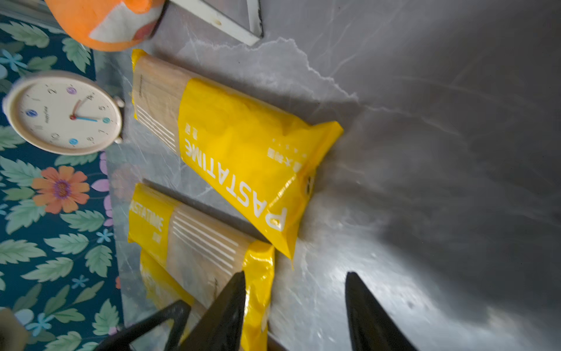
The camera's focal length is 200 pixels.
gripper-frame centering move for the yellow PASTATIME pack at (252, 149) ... Left: 1.0 inches, up: 1.6 inches
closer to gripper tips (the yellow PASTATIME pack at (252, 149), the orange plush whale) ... The yellow PASTATIME pack
